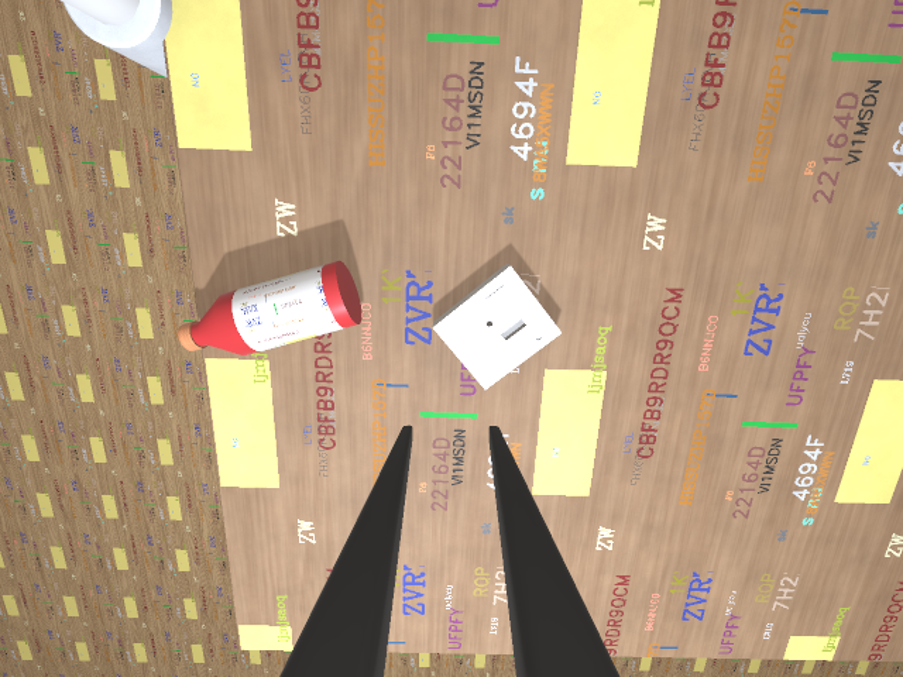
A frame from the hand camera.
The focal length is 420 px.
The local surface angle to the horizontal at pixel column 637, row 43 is 0 degrees.
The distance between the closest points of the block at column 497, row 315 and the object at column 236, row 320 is 7.7cm.
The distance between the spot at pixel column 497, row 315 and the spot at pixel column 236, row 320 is 26.3cm.
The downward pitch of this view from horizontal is 75 degrees.
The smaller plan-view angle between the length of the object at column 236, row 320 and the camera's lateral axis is 15 degrees.
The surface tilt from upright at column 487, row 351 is 90 degrees.
